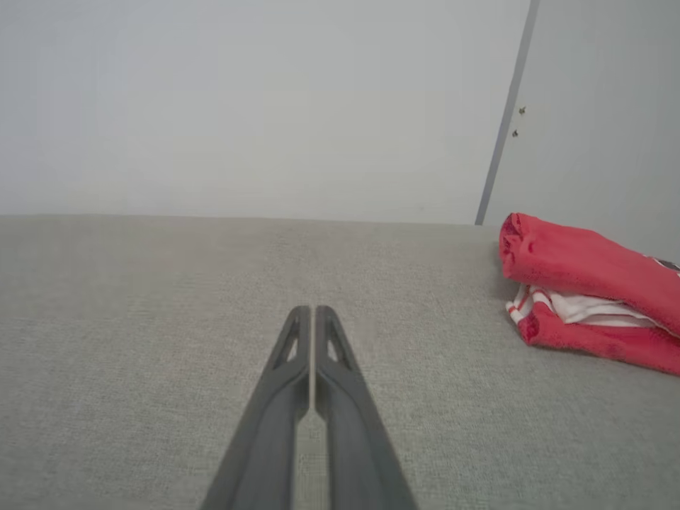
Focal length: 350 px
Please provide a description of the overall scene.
A gripper extends over a flat, grey, textured surface that is mostly empty. A folded red cloth with white parts lies at the right. A plain, pale panel stands behind the surface, with a darker strip running up it toward the right.

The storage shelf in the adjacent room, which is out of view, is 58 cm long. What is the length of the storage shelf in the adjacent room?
The storage shelf is 58 cm long.

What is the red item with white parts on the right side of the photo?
A folded piece of cloth

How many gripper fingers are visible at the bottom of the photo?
Two gripper fingers

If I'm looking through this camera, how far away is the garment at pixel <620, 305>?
27.2 cm or so.

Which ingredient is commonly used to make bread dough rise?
Yeast

